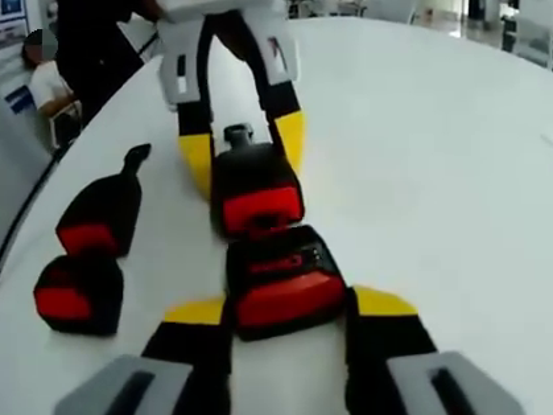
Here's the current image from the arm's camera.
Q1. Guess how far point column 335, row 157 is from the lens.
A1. ~8.8 in

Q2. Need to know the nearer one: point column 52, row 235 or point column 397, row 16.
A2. point column 52, row 235

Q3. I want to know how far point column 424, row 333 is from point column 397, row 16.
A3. ~59.8 in

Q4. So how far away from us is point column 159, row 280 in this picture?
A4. ~5.9 in

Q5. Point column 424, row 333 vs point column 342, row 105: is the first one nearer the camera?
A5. yes

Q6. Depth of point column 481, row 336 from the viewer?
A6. ~3.9 in

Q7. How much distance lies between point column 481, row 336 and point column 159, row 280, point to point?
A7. ~6.9 in

